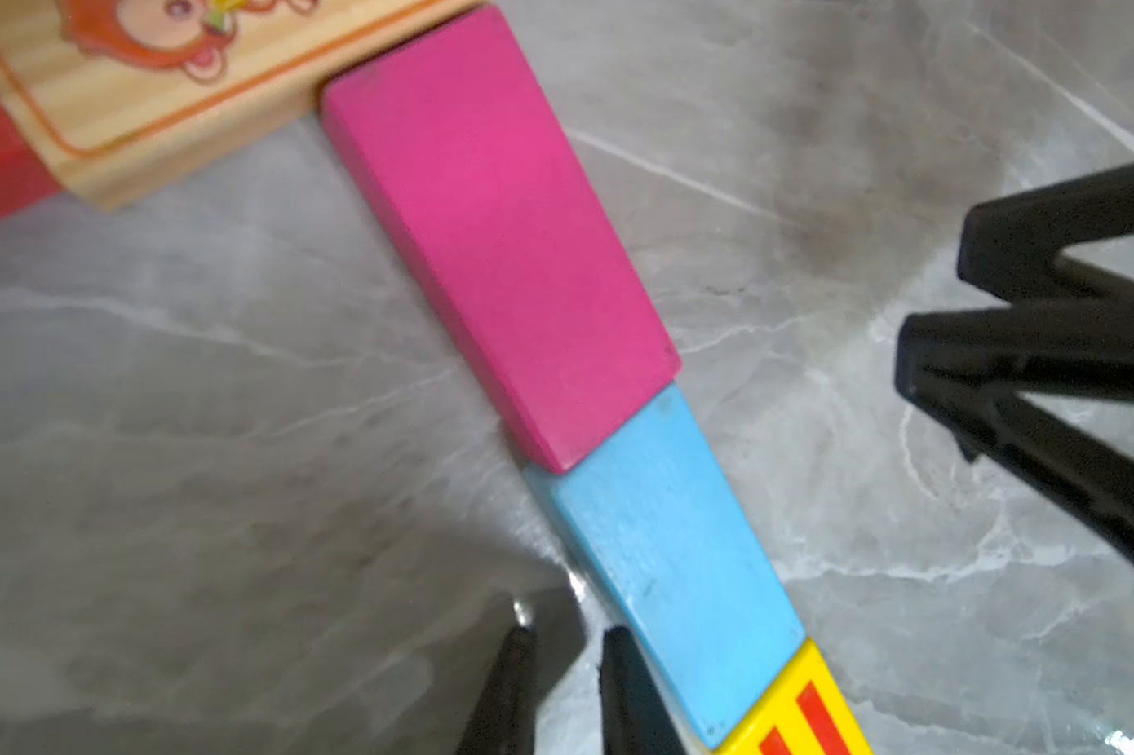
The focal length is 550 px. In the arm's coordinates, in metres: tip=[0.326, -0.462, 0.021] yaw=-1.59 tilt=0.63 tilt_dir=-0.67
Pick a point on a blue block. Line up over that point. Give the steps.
Blue block: at (668, 562)
Where the gripper would land: (552, 645)
Error right in the image ≈ 0.016 m
Error up in the image ≈ 0.017 m
Image right, in the arm's axes = (cos(yaw), sin(yaw)) = (cos(-1.59), sin(-1.59)) = (-0.019, -1.000)
Image up, in the arm's axes = (-sin(yaw), cos(yaw)) = (1.000, -0.019)
Move = error right · image right + error up · image up = 0.016 · (-0.019, -1.000) + 0.017 · (1.000, -0.019) = (0.017, -0.016) m
Goal = tip + move = (0.326, -0.462) + (0.017, -0.016) = (0.343, -0.478) m
Distance to move = √(0.017² + (-0.016)²) = 0.023 m
Lined up already (within 0.02 m)? 0.023 ≥ 0.02, so no
